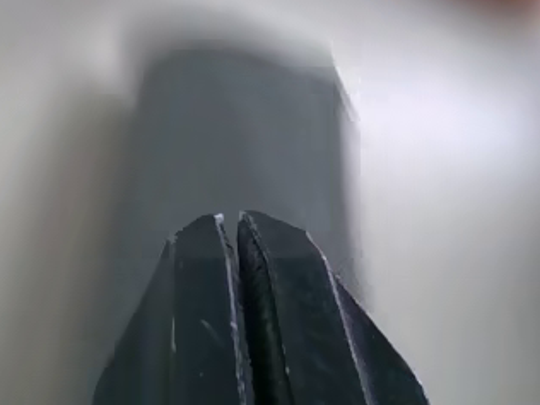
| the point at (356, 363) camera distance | 67 mm |
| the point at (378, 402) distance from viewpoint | 65 mm |
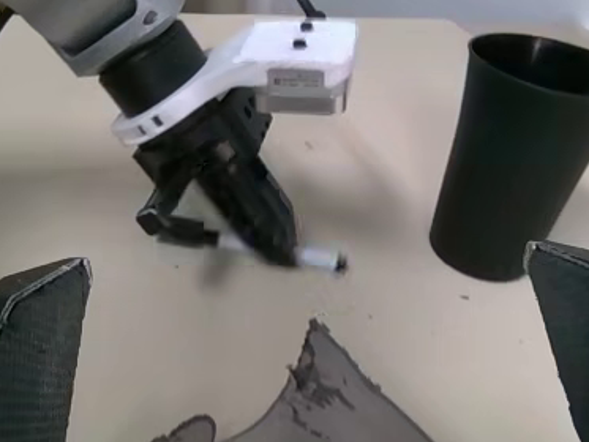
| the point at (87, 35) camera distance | 260 mm |
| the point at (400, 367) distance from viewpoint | 286 mm |
